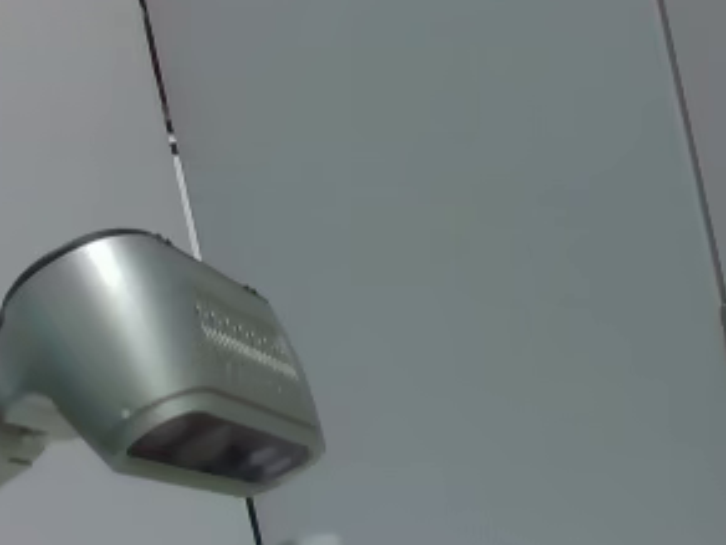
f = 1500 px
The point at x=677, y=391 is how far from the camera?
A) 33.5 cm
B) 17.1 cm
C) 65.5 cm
C
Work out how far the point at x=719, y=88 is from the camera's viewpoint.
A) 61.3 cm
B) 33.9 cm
A
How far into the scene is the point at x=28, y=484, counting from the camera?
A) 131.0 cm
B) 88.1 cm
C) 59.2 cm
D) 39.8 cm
B
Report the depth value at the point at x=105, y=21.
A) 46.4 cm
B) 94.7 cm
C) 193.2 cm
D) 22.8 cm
B
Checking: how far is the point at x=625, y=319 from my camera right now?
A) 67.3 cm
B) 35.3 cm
A
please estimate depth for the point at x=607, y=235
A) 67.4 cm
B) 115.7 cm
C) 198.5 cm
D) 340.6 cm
A
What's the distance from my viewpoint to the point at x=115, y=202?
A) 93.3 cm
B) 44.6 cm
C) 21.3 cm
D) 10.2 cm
A
